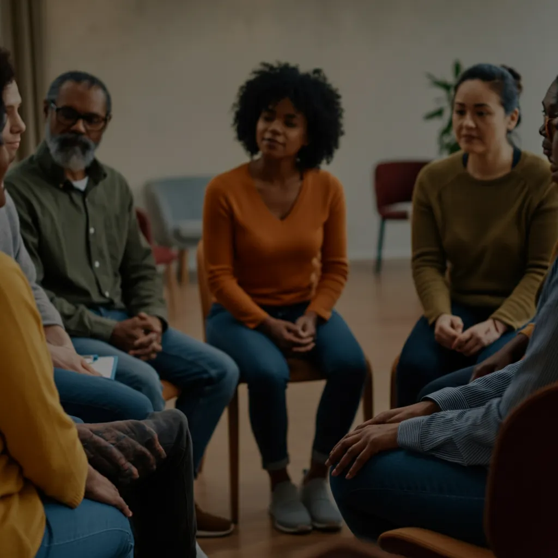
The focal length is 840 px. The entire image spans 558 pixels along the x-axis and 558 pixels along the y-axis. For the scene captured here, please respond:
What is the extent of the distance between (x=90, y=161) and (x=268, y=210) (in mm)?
626

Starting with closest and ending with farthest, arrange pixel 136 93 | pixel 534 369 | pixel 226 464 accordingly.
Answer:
1. pixel 534 369
2. pixel 226 464
3. pixel 136 93

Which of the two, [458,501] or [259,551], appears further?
[259,551]

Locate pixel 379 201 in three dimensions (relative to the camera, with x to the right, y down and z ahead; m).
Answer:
(0.87, -0.67, 7.25)

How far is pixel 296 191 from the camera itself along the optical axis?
118 inches

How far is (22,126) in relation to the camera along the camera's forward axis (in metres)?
2.29

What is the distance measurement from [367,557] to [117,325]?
1055 mm

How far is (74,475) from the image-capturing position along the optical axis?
1.42 m

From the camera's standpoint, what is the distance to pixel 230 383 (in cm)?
267

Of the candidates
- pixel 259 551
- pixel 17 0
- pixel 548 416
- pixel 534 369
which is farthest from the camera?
pixel 17 0

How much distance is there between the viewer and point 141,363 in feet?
8.34

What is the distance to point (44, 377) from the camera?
1.36 m

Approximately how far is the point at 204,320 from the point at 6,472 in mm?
1770

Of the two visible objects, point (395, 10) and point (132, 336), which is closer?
point (132, 336)

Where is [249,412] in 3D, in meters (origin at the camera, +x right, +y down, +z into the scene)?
(-0.10, 0.44, 2.74)

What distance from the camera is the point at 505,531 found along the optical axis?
1239 mm

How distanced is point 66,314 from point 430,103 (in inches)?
235

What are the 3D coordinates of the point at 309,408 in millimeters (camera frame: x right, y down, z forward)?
(138, 590, 3811)

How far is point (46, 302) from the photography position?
2.47 metres

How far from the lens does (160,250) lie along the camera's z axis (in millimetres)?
5473

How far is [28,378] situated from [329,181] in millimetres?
1866

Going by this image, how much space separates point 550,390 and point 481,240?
1746 mm

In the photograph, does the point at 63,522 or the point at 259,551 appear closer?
the point at 63,522
